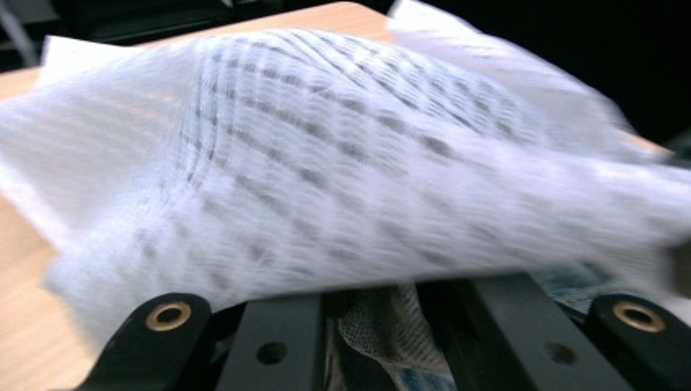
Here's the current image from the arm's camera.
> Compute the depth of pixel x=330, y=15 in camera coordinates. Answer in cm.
51.1
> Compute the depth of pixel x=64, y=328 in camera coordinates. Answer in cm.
17.3
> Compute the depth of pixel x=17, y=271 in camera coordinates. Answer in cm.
19.0
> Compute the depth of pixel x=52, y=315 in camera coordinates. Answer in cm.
17.6
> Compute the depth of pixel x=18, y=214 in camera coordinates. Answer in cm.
21.6
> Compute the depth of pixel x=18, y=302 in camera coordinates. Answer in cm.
17.9
